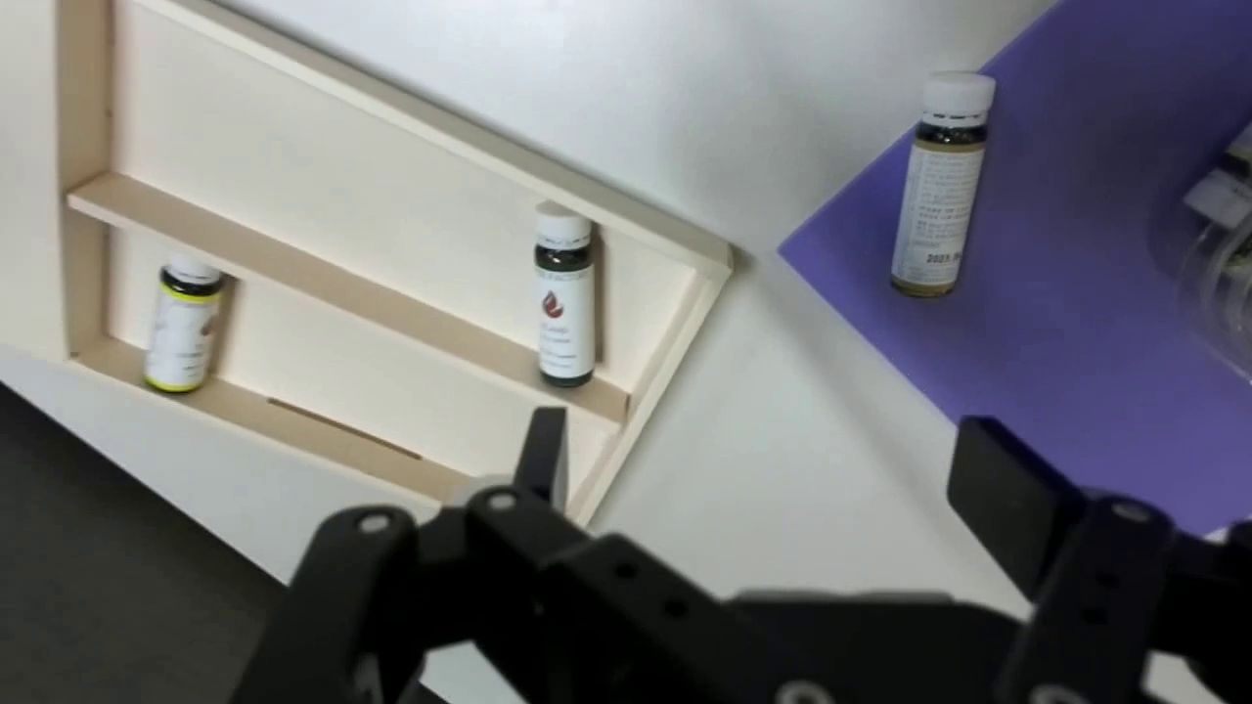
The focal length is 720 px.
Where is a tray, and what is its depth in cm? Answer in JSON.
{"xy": [373, 204], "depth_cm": 29.7}
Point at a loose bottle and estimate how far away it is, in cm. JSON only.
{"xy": [939, 201], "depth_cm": 26.2}
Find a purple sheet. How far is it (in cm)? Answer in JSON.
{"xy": [1056, 410], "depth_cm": 31.8}
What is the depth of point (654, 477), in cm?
36.1
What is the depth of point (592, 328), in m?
0.301
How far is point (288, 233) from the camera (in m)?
0.308
